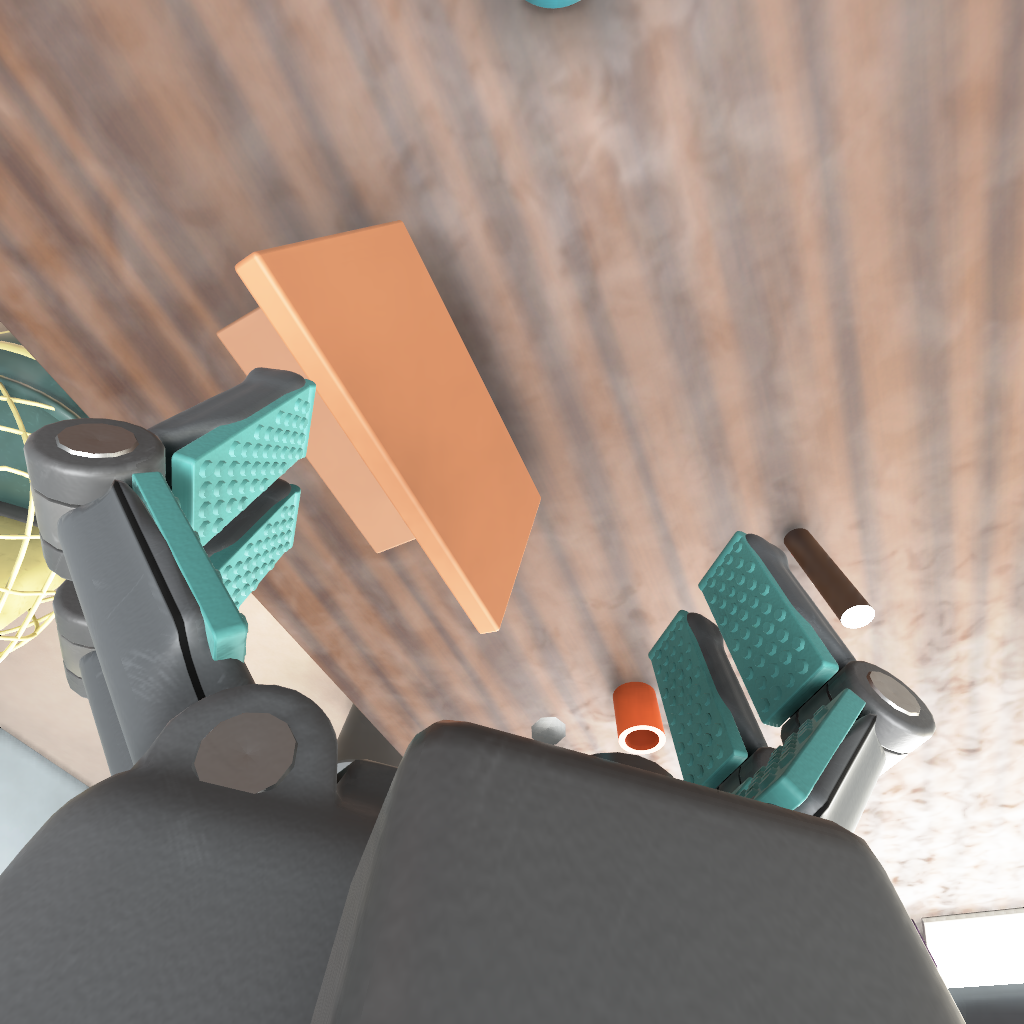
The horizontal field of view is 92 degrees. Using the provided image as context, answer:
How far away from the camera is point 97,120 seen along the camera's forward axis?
0.285m

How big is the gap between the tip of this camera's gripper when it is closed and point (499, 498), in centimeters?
13.7

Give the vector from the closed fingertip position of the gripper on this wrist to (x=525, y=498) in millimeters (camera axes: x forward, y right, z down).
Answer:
(169, 10, -15)

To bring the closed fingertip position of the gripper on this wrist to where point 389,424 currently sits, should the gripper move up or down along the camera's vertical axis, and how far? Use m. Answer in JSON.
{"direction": "up", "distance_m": 0.042}

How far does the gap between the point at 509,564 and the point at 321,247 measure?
16.6 cm

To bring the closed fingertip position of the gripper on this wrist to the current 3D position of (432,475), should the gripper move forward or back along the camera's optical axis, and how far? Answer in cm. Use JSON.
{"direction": "forward", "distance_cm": 8.1}

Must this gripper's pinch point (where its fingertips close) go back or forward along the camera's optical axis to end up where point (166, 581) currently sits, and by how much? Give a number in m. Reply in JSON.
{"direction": "back", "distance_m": 0.078}

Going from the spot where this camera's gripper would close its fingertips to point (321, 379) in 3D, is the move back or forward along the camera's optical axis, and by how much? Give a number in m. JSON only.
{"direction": "forward", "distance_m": 0.043}

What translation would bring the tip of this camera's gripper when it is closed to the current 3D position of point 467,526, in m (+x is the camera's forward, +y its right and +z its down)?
(0.098, -0.020, 0.000)

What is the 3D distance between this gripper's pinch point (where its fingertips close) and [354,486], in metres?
0.240

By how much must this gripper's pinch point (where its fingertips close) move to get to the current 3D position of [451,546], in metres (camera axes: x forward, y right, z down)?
(0.081, -0.025, 0.008)

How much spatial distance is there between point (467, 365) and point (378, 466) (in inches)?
4.29

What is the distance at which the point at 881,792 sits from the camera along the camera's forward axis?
0.564 metres

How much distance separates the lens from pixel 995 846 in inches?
23.80

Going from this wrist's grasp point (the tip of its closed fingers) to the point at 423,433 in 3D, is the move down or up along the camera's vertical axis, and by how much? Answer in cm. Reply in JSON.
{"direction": "up", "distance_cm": 4.2}

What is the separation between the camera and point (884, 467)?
1.189 ft

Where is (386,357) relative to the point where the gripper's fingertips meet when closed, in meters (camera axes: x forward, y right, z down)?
(0.072, -0.052, -0.073)

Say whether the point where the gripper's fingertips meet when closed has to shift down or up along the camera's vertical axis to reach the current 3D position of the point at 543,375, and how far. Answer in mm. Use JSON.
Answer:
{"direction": "up", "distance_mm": 103}

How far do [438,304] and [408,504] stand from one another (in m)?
0.125

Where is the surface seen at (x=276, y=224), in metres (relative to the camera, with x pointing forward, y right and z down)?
(0.306, -0.147, -0.180)
